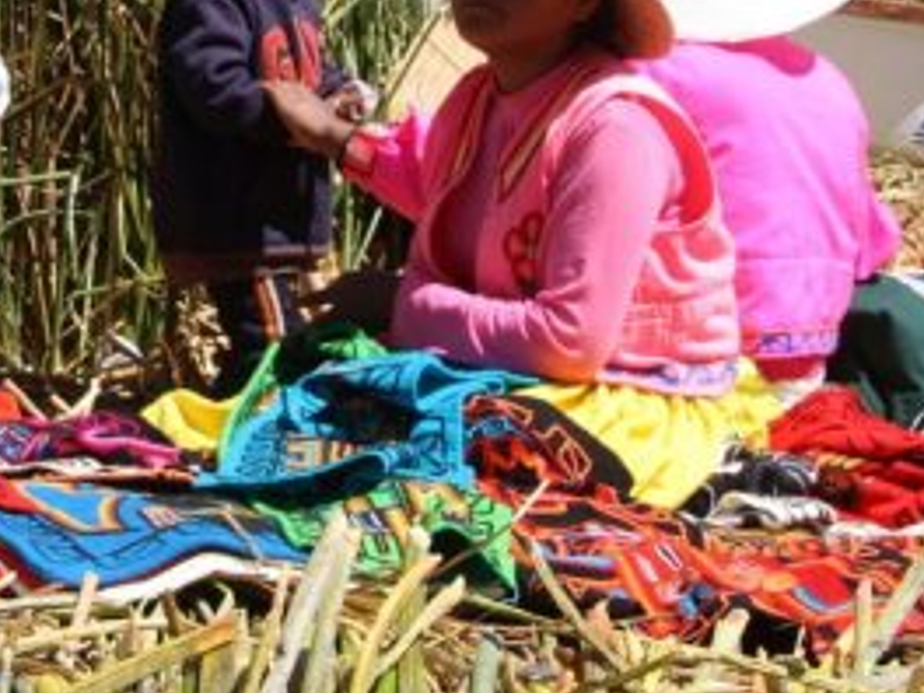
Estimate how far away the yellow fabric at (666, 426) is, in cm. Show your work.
Opposite edges: (516, 395), (757, 370)
True size ≈ 31.2 cm
Size in the image = √((757 - 516)² + (395 - 370)²) = 242 px
Focal length ≈ 2880 px
Depth = focal length × true size / size in the image = 2880 × 31.2 / 242 = 371.3 cm
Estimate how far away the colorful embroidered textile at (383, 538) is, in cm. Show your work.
Opposite edges: (258, 508), (515, 543)
True size ≈ 28.1 cm
Size in the image = √((515 - 258)² + (543 - 508)²) = 259 px
Depth = focal length × true size / size in the image = 2880 × 28.1 / 259 = 312.5 cm
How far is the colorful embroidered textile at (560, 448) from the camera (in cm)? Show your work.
Opposite edges: (470, 460), (628, 470)
True size ≈ 19.7 cm
Size in the image = √((628 - 470)² + (470 - 460)²) = 158 px
Depth = focal length × true size / size in the image = 2880 × 19.7 / 158 = 359.1 cm
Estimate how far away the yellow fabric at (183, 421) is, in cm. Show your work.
Opposite edges: (144, 406), (227, 430)
True size ≈ 11.7 cm
Size in the image = √((227 - 144)² + (430 - 406)²) = 86 px
Depth = focal length × true size / size in the image = 2880 × 11.7 / 86 = 391.8 cm
